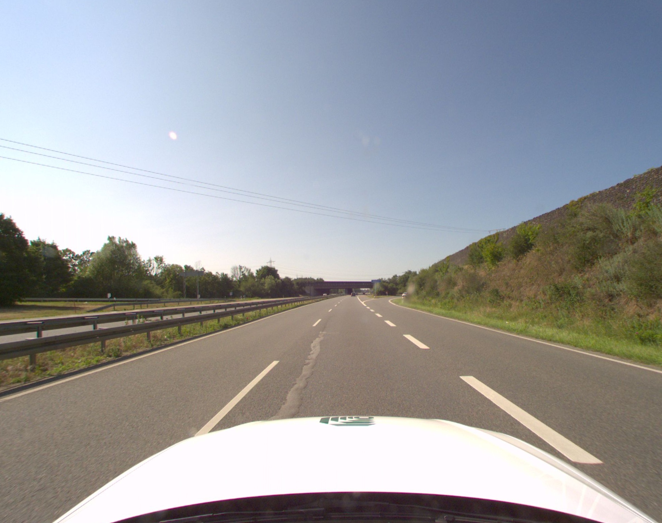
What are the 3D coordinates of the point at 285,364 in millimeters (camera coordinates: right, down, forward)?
(-966, 2194, 7003)

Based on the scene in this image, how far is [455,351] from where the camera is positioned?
8250 mm

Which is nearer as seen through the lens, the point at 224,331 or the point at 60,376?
the point at 60,376

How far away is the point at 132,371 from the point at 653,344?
13635 mm

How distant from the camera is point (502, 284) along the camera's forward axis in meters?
23.8

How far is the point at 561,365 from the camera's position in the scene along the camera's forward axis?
6.69 metres

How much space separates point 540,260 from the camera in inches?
842

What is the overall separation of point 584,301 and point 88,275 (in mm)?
74938

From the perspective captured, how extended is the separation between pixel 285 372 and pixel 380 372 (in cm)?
182

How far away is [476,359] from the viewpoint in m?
7.18

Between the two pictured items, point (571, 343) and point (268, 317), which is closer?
point (571, 343)

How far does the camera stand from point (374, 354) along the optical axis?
8.06 metres

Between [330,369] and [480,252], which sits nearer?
[330,369]

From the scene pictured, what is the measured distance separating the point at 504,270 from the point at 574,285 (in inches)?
463

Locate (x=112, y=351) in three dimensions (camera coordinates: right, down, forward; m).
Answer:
(-5.98, 2.46, 9.11)

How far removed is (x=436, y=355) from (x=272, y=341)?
5164 millimetres

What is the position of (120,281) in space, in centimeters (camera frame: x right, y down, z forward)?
(-4171, 420, 6717)

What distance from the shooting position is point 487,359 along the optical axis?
23.5 feet

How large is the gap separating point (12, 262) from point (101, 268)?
27.2 metres

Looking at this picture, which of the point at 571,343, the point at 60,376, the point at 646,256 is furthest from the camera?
the point at 646,256

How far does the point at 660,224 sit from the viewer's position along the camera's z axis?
42.0ft

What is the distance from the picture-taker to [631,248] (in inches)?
546

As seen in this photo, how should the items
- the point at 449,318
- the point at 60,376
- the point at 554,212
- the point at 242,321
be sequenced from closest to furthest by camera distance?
the point at 60,376 → the point at 242,321 → the point at 449,318 → the point at 554,212
